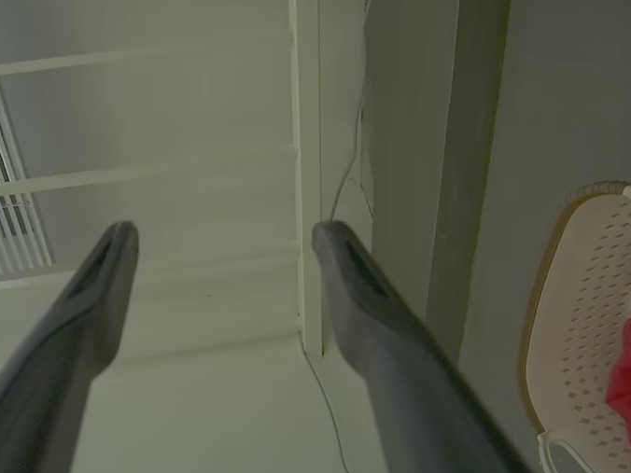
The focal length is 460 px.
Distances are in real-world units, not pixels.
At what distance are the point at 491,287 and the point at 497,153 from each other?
21.3 centimetres

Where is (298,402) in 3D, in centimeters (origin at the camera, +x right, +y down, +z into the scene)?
(-3.8, 34.0, 97.2)

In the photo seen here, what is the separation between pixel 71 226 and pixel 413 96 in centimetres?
76.9

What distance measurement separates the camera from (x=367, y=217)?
43.54 inches

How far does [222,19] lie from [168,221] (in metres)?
0.465

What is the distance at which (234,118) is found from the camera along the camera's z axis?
97.9cm

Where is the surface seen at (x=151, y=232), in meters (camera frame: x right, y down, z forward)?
(-0.379, -0.006, 1.018)

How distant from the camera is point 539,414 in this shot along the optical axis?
0.516 metres

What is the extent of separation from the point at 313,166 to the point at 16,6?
659 millimetres

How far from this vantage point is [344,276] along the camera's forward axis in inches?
3.65

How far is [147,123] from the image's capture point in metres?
0.926

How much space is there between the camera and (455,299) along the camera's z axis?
33.25 inches

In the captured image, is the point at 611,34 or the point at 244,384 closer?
the point at 611,34

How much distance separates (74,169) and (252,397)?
627mm

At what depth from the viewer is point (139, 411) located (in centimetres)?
89.4

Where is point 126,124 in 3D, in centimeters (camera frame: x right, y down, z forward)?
(-40.5, -24.3, 91.4)

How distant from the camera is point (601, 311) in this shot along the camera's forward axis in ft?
1.642

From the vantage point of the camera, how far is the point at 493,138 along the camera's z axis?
2.331 ft

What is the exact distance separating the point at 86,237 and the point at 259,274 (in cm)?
41.3

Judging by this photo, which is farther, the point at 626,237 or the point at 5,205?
the point at 5,205

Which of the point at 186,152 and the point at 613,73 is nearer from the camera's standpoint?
the point at 613,73

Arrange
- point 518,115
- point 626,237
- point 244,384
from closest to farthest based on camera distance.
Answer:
point 626,237 < point 518,115 < point 244,384

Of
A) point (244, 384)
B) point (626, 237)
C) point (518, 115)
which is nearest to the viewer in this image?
point (626, 237)
